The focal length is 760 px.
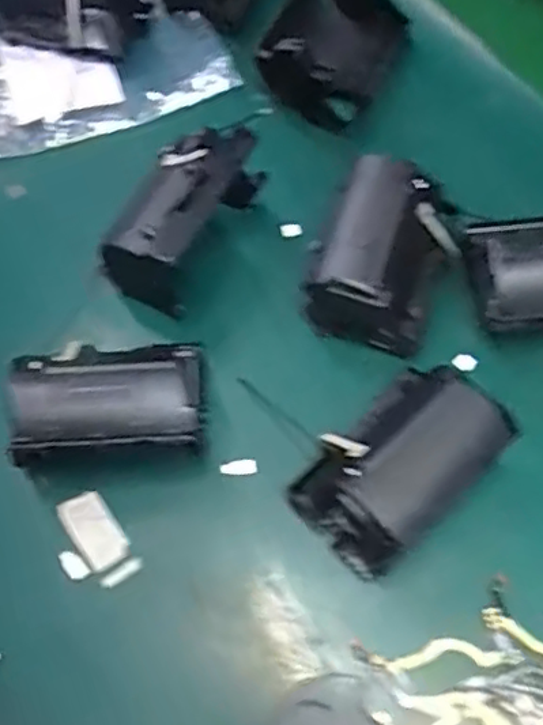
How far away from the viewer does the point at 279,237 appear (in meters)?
0.34

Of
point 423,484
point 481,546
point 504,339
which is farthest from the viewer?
point 504,339

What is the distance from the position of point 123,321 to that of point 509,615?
0.19m

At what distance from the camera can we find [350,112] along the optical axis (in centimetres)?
36.1

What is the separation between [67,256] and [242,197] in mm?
84

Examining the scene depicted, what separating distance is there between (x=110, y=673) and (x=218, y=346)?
13.0 centimetres

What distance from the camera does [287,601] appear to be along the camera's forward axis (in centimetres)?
26.4

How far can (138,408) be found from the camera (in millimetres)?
261

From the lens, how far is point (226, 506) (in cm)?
28.3

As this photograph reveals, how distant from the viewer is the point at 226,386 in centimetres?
30.3

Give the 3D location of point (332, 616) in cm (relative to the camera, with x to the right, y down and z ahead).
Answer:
(2.1, 8.9, 26.3)

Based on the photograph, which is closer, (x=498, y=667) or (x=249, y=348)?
(x=498, y=667)

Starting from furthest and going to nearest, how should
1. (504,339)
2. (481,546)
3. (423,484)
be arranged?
1. (504,339)
2. (481,546)
3. (423,484)

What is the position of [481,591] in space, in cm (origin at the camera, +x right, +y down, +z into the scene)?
(7.4, 8.1, 26.4)

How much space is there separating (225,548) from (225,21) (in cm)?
26.7

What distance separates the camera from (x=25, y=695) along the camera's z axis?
0.843 feet

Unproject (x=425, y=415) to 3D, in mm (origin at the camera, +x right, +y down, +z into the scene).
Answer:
(52, 18, 253)

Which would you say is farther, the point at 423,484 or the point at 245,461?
the point at 245,461

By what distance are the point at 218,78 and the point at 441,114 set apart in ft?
0.35

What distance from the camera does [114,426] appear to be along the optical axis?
0.26 meters

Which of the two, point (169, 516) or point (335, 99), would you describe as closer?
point (169, 516)

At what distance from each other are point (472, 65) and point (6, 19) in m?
0.23

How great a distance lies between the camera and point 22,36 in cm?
38.7
